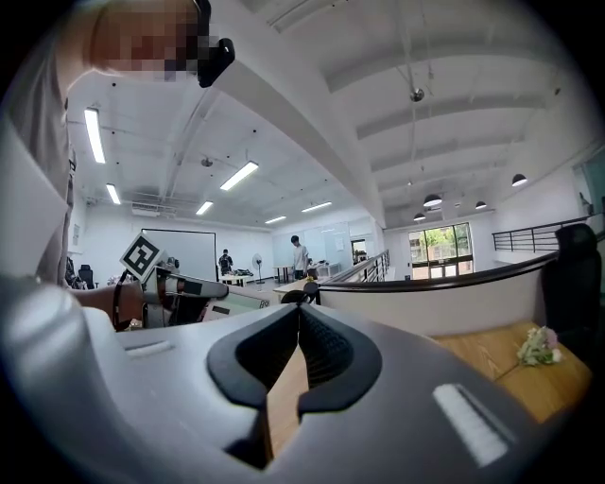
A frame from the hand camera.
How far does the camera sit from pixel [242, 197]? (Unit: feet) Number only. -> 17.6
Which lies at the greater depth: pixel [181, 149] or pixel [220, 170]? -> pixel [220, 170]
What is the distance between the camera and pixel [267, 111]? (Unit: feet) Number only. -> 2.5
